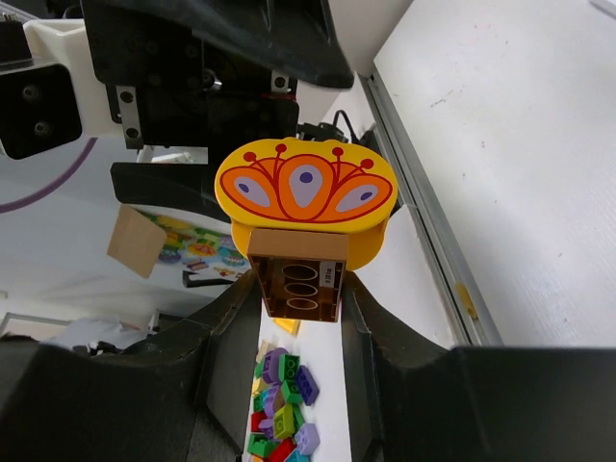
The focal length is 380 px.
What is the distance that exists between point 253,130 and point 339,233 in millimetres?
111

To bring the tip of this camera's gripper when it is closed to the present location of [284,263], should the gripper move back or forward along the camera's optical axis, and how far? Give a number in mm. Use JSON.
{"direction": "back", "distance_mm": 22}

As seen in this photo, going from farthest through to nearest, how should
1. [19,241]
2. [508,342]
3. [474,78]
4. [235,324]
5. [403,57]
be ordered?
[19,241] > [403,57] > [474,78] > [508,342] > [235,324]

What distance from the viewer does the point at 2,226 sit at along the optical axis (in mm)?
2047

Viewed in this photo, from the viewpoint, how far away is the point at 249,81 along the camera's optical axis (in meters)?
0.203

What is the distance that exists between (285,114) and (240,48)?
75 mm

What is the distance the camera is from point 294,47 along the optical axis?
125mm

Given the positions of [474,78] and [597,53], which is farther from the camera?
[474,78]

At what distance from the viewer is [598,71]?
13.60 inches

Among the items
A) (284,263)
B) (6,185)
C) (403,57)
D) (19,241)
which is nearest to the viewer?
(284,263)

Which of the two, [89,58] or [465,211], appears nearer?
[89,58]

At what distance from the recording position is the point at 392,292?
0.505 meters

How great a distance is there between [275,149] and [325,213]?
32mm

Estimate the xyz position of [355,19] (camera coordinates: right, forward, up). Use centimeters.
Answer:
(7.4, 70.5, 39.2)

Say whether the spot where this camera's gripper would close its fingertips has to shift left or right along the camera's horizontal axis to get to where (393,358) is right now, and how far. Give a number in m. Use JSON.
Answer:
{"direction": "right", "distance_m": 0.018}

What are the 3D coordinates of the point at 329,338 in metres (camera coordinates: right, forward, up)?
(0.021, 0.611, -0.178)

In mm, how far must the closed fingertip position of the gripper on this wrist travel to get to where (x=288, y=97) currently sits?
108

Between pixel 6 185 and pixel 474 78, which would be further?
pixel 6 185

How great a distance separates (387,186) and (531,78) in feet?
1.248

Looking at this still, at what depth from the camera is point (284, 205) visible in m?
0.126

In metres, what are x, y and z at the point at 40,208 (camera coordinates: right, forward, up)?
(-1.569, 2.127, 0.113)

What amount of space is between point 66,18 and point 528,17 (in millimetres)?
465

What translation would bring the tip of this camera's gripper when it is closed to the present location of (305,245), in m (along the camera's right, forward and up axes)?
(0.002, -0.030, 0.014)

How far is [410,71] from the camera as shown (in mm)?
626

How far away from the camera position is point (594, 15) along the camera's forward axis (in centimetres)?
36.4

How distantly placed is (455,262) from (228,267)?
662mm

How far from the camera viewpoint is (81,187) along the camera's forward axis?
2126 millimetres
